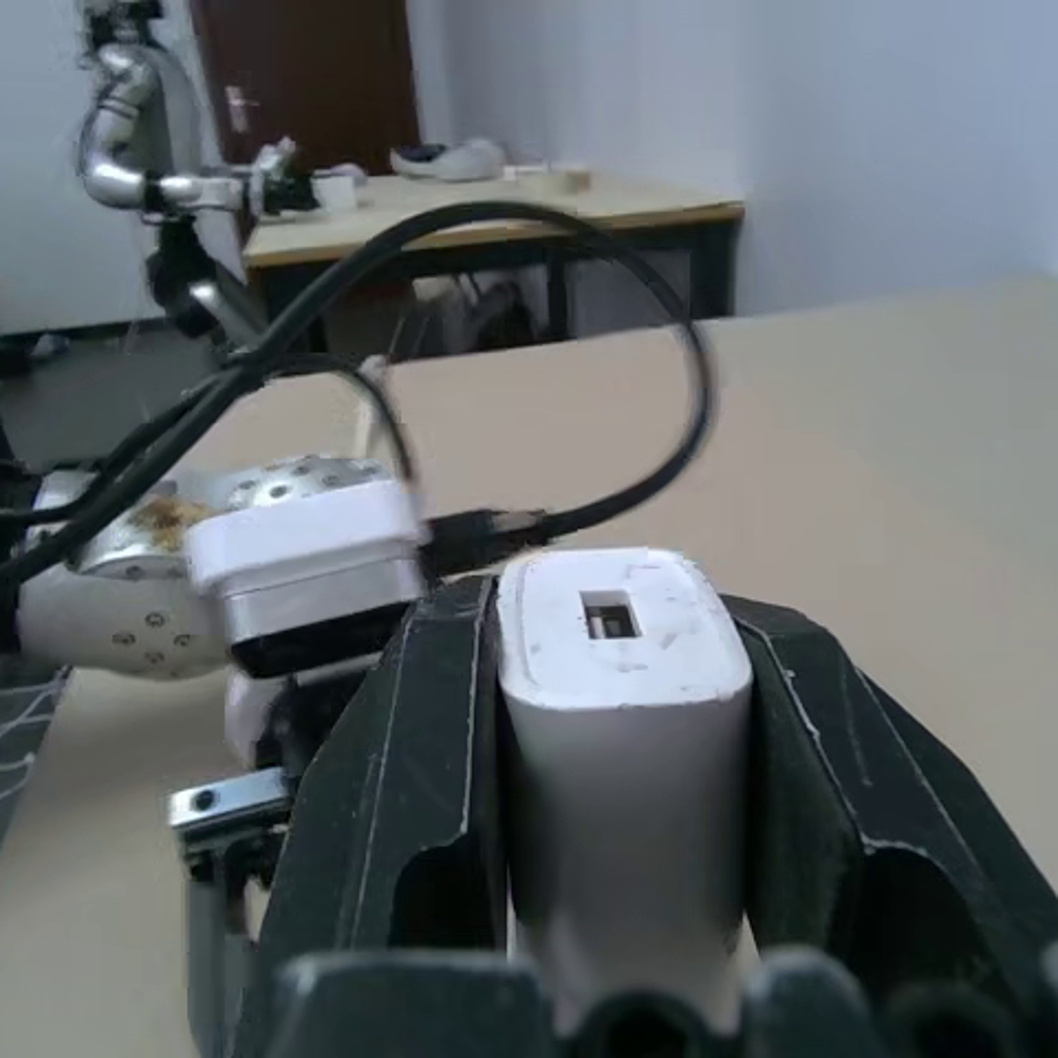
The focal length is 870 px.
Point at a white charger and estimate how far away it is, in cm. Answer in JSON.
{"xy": [622, 662], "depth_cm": 7.5}
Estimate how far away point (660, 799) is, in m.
0.073
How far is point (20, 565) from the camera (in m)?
0.185
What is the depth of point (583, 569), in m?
0.090
